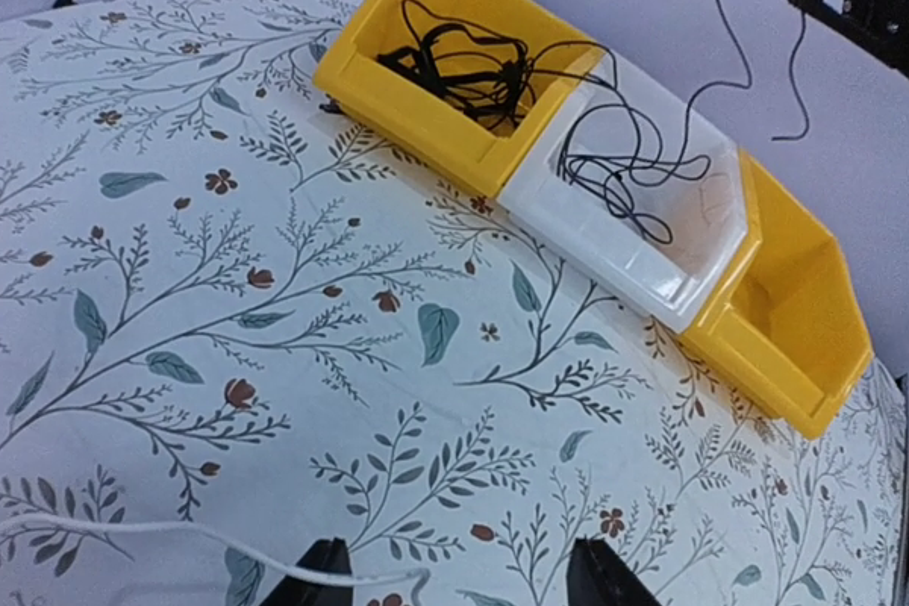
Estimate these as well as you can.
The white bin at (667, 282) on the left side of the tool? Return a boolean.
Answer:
false
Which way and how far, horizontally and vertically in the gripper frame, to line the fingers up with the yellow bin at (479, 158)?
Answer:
0.009m right, 0.044m up.
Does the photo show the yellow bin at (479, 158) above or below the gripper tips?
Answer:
Above.
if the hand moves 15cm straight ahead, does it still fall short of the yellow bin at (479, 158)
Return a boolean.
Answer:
true
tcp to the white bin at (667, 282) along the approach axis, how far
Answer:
0.170m.
